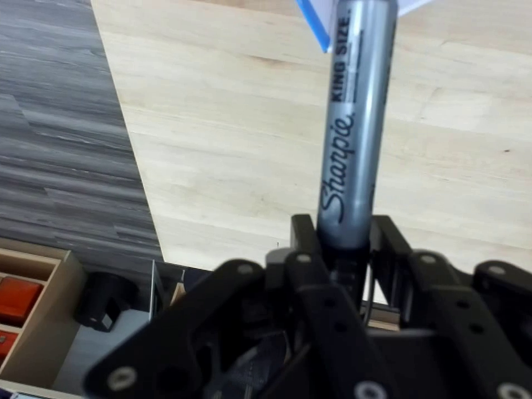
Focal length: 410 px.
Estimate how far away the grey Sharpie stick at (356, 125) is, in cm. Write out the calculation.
Physical size ≈ 1.9 cm
Edges: (326, 123), (382, 128)
Size in pixels = √((382 − 326)² + (128 − 123)²) = 56 px
Distance from the camera = focal length × physical size / size in pixels = 410 × 1.9 / 56 = 13.9 cm
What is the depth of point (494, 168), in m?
0.42
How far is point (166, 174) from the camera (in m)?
0.53
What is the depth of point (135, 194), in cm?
223.6
